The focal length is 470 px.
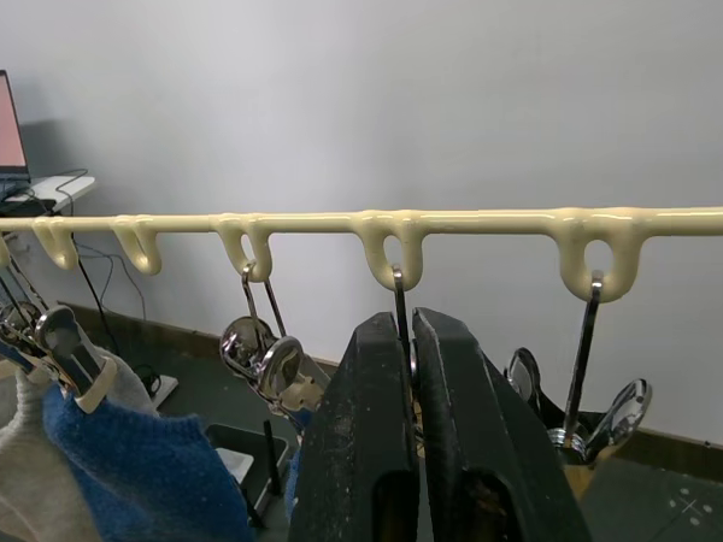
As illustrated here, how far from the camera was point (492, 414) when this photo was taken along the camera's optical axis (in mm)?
67

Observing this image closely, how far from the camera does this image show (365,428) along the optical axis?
65mm

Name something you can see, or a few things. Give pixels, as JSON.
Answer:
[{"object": "bar", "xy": [483, 221]}]

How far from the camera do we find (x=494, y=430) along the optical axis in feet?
0.210

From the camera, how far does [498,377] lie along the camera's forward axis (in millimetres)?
76

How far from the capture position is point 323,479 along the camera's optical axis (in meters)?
0.061

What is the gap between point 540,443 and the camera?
2.56 inches

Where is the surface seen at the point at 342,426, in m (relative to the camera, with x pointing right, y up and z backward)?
(-0.003, -0.022, -0.067)

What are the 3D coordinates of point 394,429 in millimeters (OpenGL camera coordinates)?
(5, -22, -65)

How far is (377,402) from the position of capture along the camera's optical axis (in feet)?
0.227

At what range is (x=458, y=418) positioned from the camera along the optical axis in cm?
6.6
